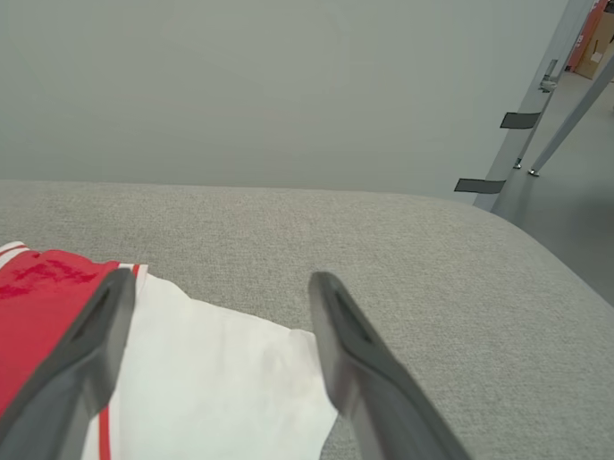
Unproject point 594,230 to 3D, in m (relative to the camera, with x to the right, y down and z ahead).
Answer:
(0.738, 0.004, 1.325)

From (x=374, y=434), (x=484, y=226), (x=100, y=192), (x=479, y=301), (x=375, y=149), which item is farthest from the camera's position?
(x=375, y=149)

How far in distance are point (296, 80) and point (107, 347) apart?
479mm

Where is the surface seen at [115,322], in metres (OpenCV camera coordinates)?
(-0.038, 0.019, 0.083)

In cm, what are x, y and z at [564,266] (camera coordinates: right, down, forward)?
(18.6, 2.8, 36.9)

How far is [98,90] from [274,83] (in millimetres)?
203

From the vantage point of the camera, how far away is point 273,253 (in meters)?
0.294

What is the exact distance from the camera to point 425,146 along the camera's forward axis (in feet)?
1.951

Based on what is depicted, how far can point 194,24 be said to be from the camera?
0.457 metres

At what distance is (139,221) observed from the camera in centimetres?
29.7

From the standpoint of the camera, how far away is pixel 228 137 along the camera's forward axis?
0.536m

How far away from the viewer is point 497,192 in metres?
0.662

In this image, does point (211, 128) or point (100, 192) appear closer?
point (100, 192)

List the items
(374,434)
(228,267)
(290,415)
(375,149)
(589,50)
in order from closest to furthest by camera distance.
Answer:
(374,434), (290,415), (228,267), (375,149), (589,50)

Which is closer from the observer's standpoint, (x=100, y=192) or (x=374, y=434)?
(x=374, y=434)

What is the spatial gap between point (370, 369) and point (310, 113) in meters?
0.488

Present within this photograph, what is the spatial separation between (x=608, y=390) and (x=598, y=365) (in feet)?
0.059

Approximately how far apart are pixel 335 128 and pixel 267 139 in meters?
0.082

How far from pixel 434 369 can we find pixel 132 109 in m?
0.426

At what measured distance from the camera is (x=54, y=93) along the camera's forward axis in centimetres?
46.5

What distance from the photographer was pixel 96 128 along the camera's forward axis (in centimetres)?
49.6

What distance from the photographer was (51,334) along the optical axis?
0.573 feet

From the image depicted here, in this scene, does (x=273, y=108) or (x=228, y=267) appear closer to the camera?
(x=228, y=267)
